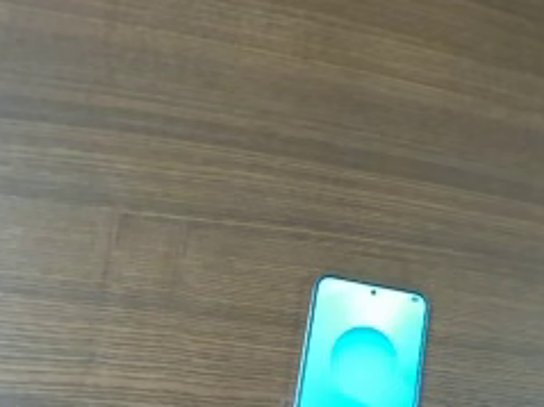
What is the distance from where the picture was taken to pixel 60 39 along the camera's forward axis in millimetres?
448

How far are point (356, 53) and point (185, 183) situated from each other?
14.0cm

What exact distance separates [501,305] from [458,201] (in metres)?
0.073

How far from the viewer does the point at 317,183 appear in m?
0.452

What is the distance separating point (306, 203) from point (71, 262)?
13.5 cm

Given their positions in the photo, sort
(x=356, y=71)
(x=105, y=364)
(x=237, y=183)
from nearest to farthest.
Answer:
1. (x=105, y=364)
2. (x=237, y=183)
3. (x=356, y=71)

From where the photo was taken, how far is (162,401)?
40.3 cm

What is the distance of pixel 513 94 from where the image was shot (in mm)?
494

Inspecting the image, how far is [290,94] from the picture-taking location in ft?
1.523

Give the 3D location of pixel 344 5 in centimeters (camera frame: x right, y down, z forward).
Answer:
(4.9, -12.8, 48.7)

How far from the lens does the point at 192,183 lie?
0.439m

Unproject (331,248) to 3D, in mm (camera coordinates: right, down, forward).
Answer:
(36, 28, 442)

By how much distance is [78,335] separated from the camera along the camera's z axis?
1.330ft

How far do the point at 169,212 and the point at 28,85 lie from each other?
104 mm

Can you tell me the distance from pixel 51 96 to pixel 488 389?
1.009 feet

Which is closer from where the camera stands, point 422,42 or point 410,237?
point 410,237

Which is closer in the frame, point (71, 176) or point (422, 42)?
point (71, 176)

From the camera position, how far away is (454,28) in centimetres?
49.9

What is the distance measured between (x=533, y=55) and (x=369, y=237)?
185mm

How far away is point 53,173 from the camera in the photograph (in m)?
0.427

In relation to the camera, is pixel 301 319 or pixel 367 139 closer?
pixel 301 319

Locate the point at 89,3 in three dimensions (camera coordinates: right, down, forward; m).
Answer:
(-0.103, -0.115, 0.457)

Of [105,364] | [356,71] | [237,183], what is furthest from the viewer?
[356,71]
